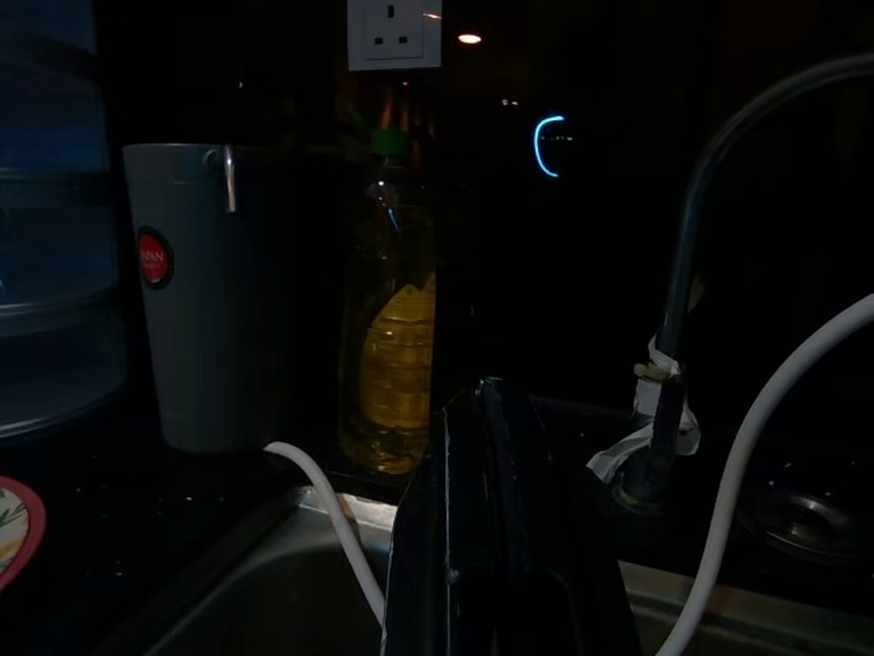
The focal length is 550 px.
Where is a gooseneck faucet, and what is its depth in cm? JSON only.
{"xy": [647, 470], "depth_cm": 35.6}
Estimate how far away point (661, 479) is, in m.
0.351
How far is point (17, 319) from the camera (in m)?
0.413
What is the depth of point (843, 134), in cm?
35.6
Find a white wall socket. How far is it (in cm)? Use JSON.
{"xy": [389, 33], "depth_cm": 42.9}
